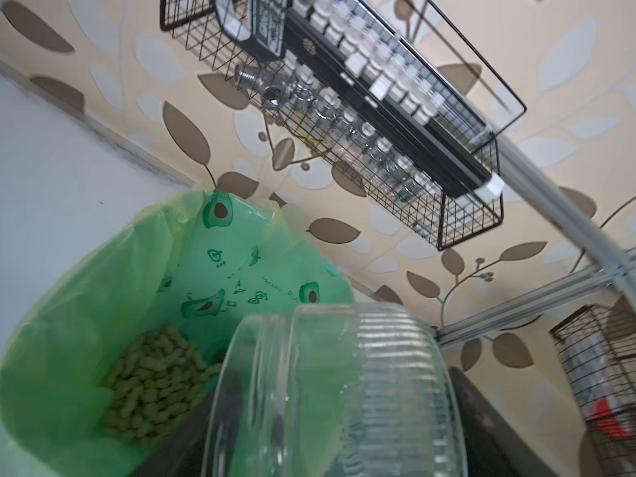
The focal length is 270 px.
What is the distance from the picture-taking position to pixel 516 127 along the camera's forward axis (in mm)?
377

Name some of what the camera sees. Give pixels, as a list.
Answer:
- clear ribbed jar [334, 383]

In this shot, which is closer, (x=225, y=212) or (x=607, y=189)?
(x=225, y=212)

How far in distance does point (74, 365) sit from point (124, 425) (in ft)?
0.51

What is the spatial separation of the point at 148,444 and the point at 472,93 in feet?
1.92

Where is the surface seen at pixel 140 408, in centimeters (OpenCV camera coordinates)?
(-21.2, 19.0, 34.2)

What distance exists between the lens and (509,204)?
45.8 centimetres

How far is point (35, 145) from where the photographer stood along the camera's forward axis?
47.8 centimetres

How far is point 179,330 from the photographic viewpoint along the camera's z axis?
42.5cm

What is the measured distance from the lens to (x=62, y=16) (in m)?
0.43

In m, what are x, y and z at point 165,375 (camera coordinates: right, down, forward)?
(-0.205, 0.173, 0.383)

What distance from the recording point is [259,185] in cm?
55.6

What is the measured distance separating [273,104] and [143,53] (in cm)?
29.6

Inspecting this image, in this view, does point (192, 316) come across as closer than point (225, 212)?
No

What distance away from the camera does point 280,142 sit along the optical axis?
1.583 ft

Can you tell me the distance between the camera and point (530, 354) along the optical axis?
0.49m

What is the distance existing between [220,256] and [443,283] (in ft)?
1.67

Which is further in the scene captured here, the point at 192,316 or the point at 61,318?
the point at 192,316
